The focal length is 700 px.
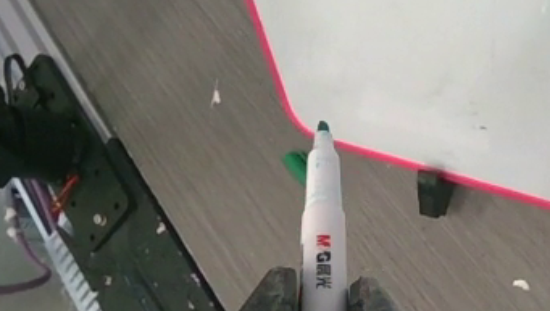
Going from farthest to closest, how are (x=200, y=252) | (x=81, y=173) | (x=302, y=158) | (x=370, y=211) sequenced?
(x=81, y=173)
(x=200, y=252)
(x=302, y=158)
(x=370, y=211)

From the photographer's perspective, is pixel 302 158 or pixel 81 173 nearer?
pixel 302 158

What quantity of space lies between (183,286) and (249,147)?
126 mm

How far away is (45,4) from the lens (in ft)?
2.35

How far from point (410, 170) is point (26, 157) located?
0.32m

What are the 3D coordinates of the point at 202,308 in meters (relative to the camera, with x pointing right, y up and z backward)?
(-0.056, -0.121, -0.548)

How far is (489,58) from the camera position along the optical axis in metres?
0.33

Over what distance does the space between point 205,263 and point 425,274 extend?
0.19 m

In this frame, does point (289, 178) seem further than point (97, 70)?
No

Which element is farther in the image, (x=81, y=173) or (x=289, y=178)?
(x=81, y=173)

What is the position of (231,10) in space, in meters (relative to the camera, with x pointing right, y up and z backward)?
(-0.032, 0.114, -0.565)

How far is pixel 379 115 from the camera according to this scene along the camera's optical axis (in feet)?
1.36

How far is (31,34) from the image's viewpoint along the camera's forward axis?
28.29 inches

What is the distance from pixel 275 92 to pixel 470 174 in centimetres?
18.2

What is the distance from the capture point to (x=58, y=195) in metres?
0.65

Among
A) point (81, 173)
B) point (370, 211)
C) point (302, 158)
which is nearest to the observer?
point (370, 211)

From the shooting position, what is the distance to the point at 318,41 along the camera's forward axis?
40.6 cm

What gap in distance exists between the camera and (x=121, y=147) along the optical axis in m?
0.63

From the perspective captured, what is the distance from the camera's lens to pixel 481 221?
1.378 feet

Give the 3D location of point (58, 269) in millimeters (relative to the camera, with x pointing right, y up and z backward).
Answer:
(-197, -106, -655)

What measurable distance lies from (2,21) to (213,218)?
0.36m

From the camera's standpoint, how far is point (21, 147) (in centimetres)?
58.5

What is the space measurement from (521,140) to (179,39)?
1.083 feet
